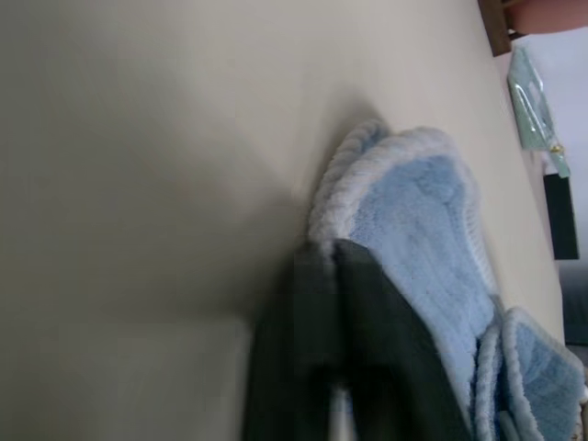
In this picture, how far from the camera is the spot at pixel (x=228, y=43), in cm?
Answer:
The spot at pixel (x=228, y=43) sits about 8.5 cm away.
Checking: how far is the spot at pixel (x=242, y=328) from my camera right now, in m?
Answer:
That's 0.076 m.
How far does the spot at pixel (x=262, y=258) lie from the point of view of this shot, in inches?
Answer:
I'd estimate 3.4 in.
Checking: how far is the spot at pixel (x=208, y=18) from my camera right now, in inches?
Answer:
It's 3.2 in away.
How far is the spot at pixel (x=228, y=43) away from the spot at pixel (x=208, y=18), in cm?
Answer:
Roughly 0.7 cm.
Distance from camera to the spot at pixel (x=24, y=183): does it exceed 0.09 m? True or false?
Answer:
false
